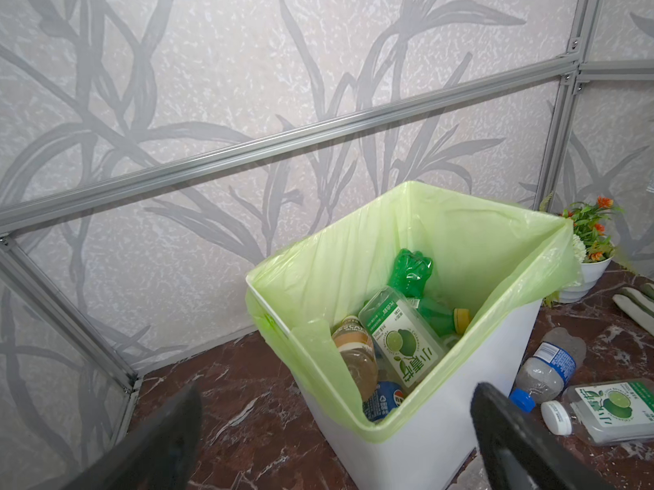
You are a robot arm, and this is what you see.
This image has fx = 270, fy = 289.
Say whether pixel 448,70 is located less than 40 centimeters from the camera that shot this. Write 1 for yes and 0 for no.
0
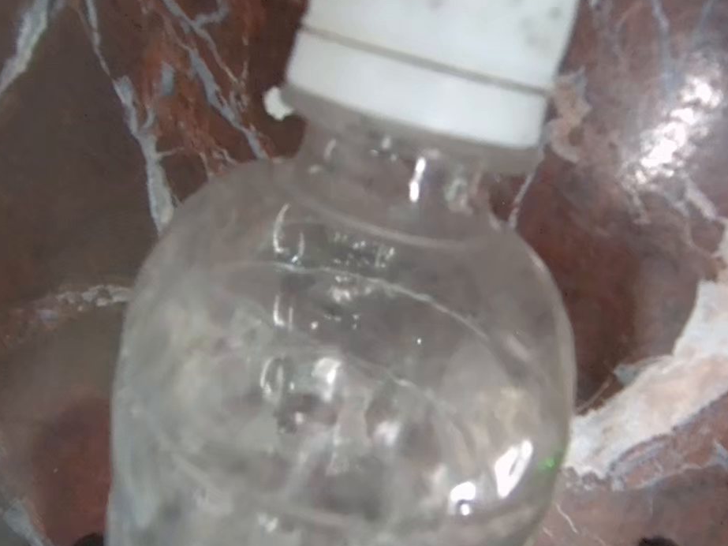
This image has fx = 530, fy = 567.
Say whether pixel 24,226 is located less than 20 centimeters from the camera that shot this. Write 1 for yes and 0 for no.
1
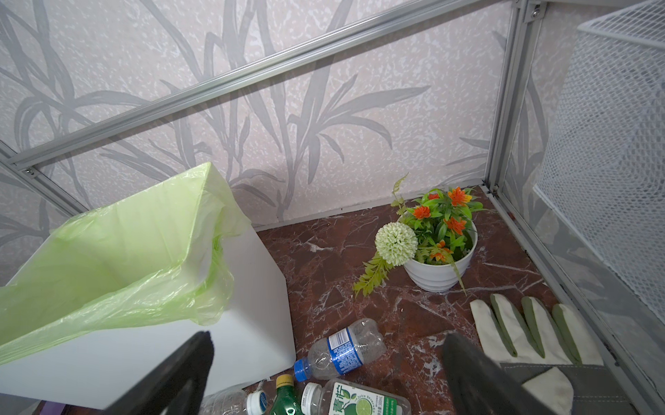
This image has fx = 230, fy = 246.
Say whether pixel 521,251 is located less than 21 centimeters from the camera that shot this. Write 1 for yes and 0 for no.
0
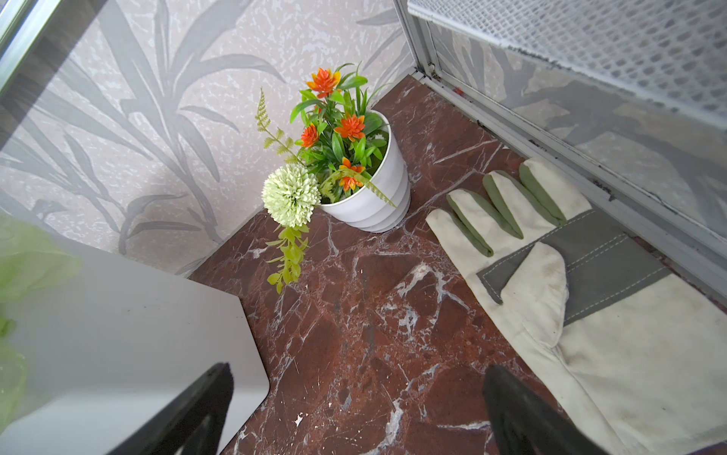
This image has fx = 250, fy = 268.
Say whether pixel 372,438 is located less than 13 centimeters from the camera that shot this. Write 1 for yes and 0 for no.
0
